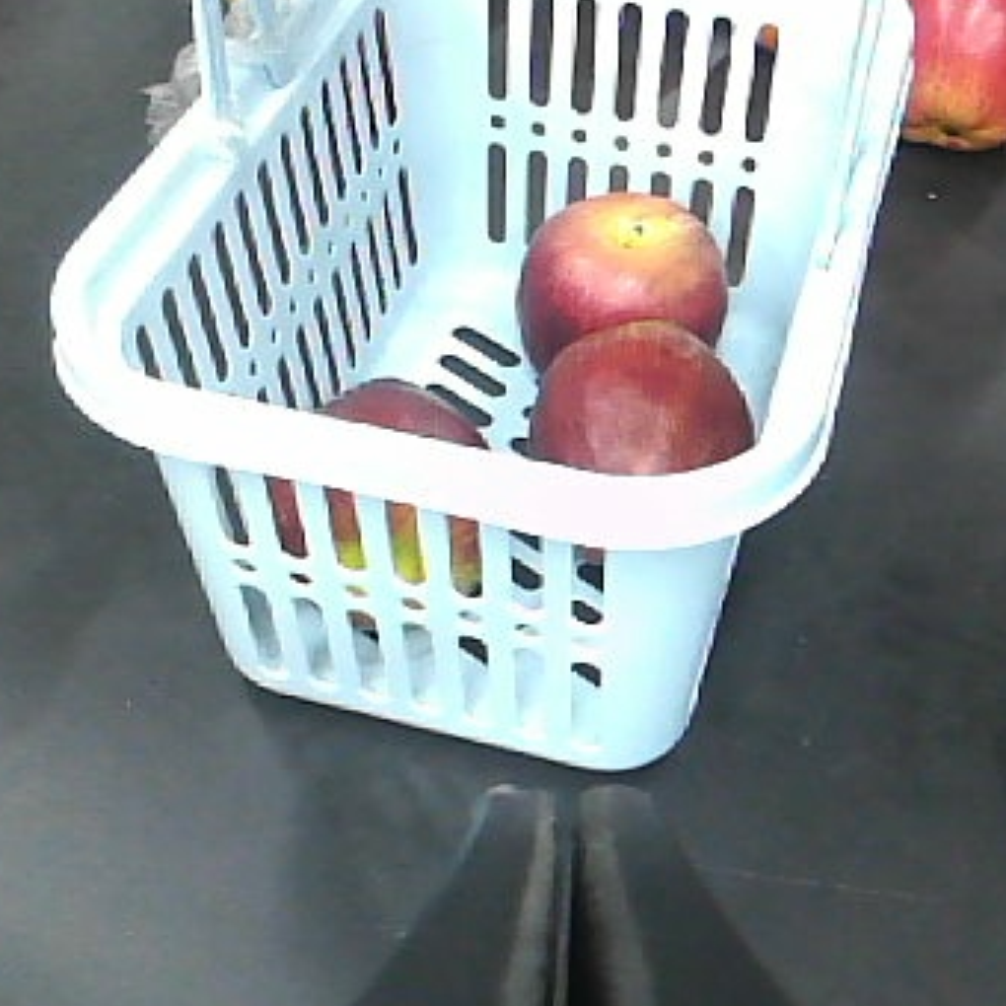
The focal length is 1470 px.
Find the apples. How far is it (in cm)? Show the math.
Location: (625, 273)
Opposite edges: (518, 289), (723, 259)
Size in pixels = √((723 − 518)² + (289 − 259)²) = 207 px
Real size ≈ 7.5 cm
Depth = focal length × real size / size in pixels = 1470 × 7.5 / 207 = 53.3 cm
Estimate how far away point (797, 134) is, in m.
0.536
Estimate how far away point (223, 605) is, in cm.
42.6
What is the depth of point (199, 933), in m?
0.412
